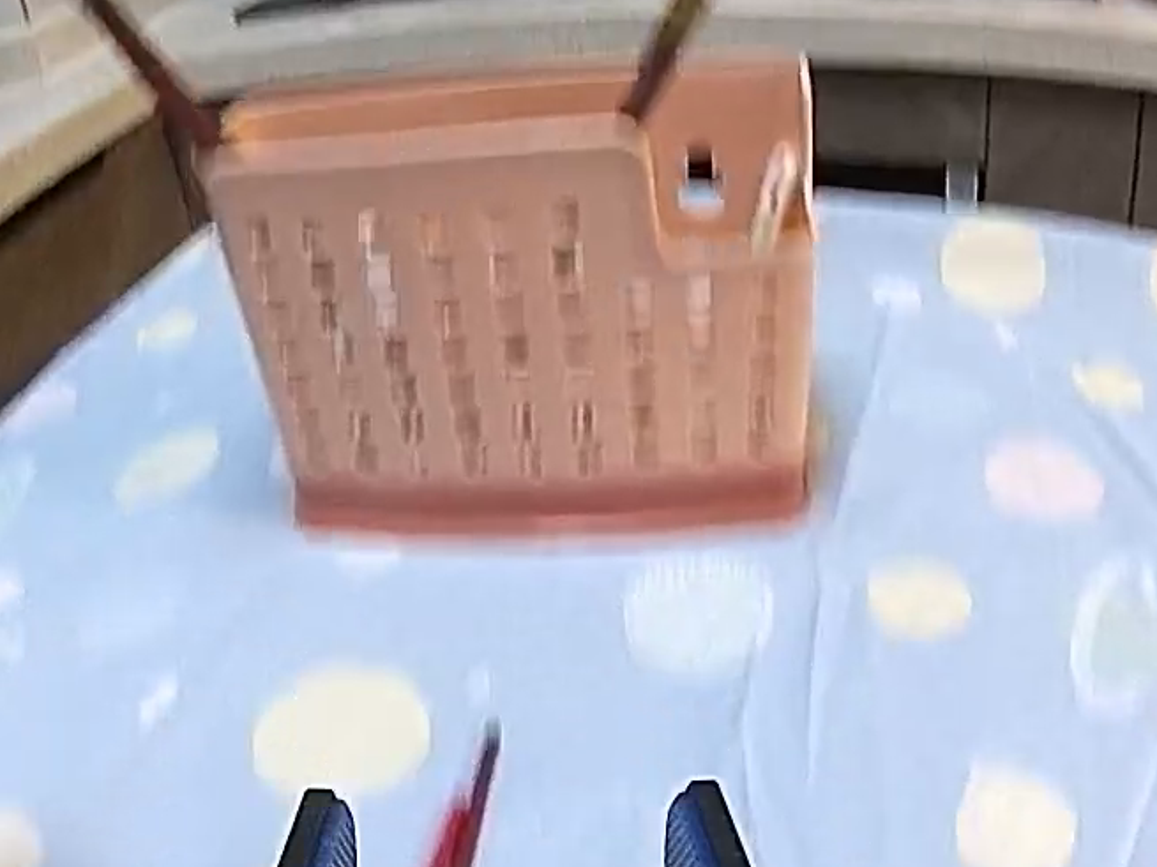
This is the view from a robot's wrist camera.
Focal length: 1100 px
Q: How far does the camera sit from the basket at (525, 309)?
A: Approximately 318mm.
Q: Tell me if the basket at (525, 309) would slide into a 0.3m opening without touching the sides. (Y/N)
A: Y.
